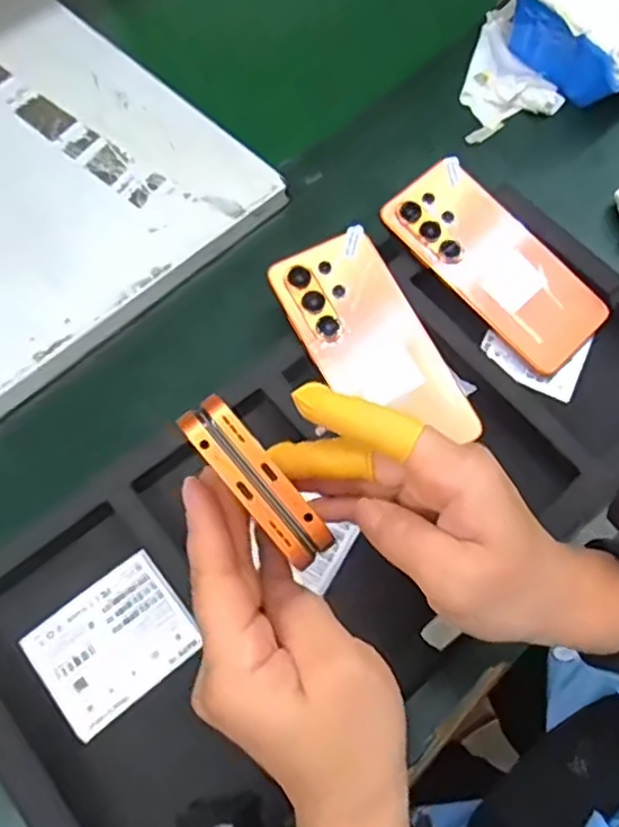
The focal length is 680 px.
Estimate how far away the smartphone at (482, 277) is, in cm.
49.2
